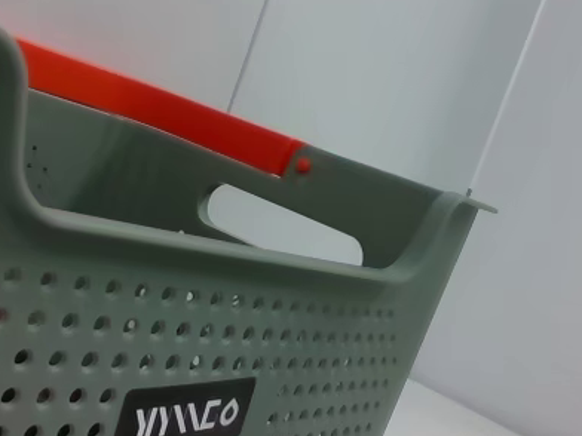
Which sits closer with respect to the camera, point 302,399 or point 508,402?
point 302,399

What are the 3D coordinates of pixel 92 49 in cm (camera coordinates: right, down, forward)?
(-11.3, -9.6, 51.3)

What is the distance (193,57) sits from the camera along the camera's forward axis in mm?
575

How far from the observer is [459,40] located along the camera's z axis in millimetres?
823

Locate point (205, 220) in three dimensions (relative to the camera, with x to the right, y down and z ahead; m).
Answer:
(-0.049, 0.001, 0.514)

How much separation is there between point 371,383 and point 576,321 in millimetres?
561

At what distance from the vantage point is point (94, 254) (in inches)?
8.73

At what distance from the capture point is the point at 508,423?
0.897m

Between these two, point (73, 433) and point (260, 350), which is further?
point (260, 350)

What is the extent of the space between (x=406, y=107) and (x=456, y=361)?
289mm

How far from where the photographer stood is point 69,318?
22.5 centimetres

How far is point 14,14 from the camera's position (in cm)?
46.7

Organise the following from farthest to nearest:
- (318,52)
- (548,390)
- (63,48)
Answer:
(548,390) > (318,52) > (63,48)

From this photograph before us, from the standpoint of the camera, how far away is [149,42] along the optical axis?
54.2 centimetres

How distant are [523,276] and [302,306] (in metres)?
0.644

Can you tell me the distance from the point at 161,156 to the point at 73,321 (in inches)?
12.06

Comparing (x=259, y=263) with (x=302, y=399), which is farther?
(x=302, y=399)

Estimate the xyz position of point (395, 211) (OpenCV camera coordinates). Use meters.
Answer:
(0.051, -0.003, 0.442)

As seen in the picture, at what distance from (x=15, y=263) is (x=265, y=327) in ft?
0.331

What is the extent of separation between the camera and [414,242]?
0.349m

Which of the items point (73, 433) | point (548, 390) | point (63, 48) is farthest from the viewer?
point (548, 390)

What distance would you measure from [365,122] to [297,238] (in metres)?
0.114

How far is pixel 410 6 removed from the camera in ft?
2.449
